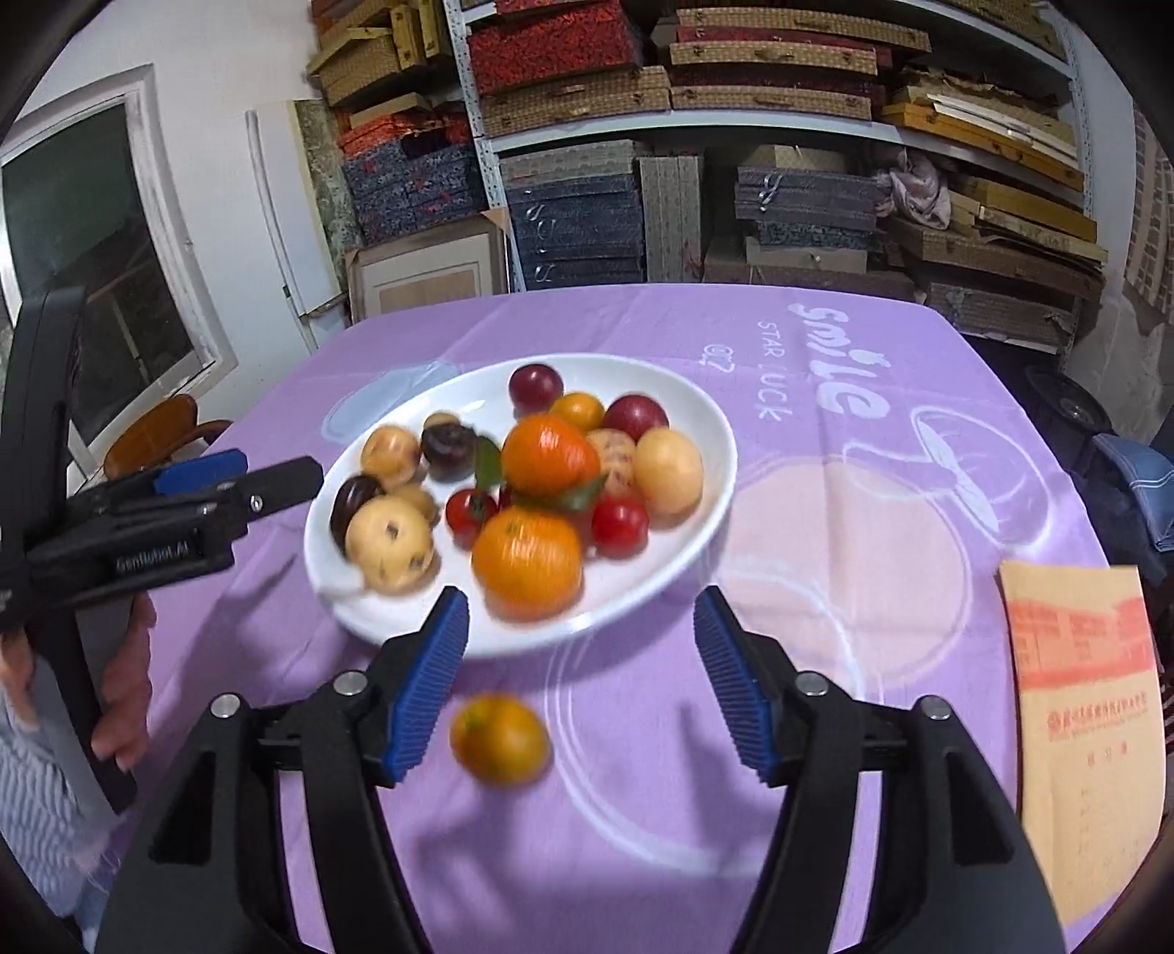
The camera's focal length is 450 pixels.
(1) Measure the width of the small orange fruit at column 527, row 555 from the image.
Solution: Around 4.8 centimeters across.
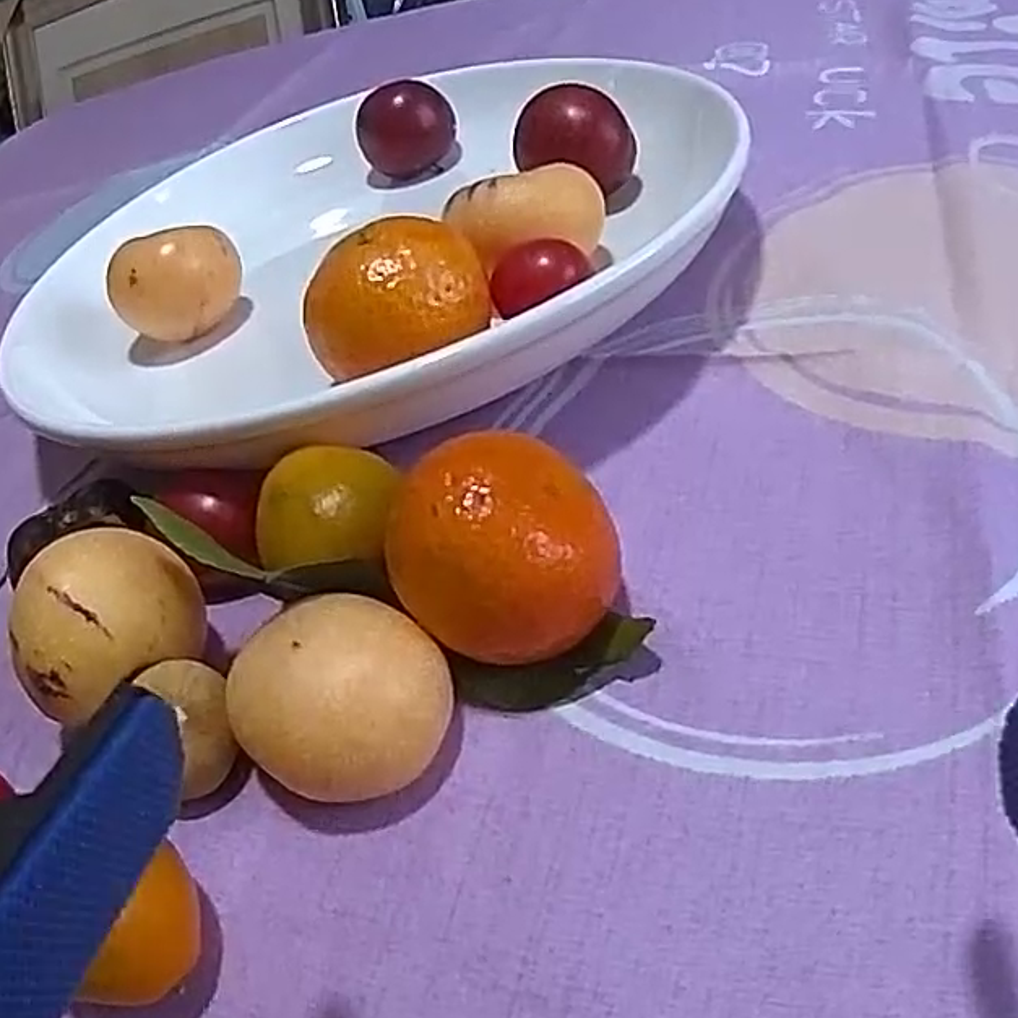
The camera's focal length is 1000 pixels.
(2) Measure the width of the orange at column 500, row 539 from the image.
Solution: Around 4.6 centimeters across.
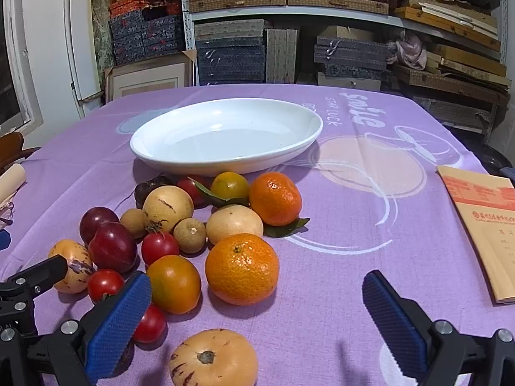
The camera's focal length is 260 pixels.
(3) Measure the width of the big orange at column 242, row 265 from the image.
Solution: Around 4.6 centimeters across.
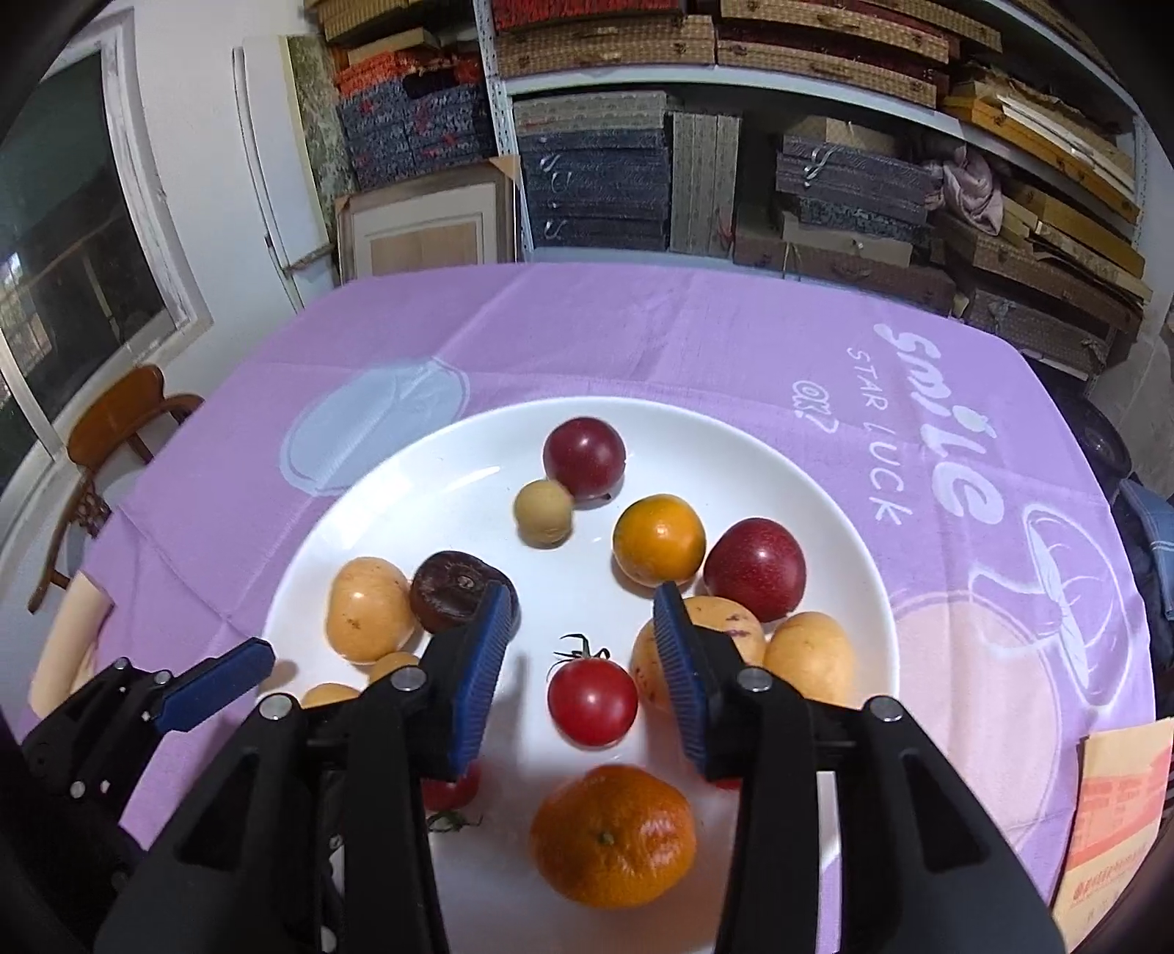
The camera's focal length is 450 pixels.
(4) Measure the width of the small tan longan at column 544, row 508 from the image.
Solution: Around 2.7 centimeters across.
